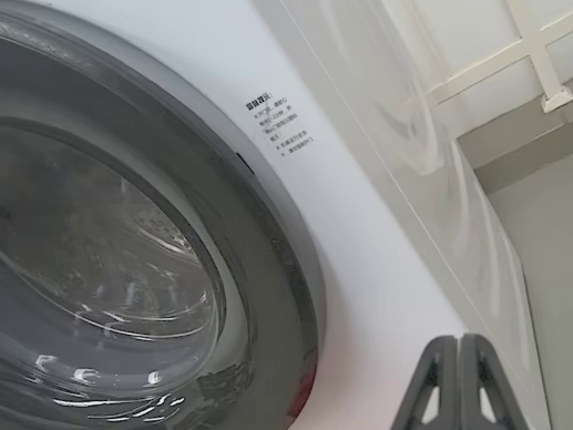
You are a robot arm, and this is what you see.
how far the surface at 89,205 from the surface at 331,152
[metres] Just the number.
0.240

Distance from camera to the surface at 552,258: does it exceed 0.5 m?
Yep.

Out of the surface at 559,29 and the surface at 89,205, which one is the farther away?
surface at 559,29

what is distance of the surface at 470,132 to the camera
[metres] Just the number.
1.274

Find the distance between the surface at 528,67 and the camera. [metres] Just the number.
1.185

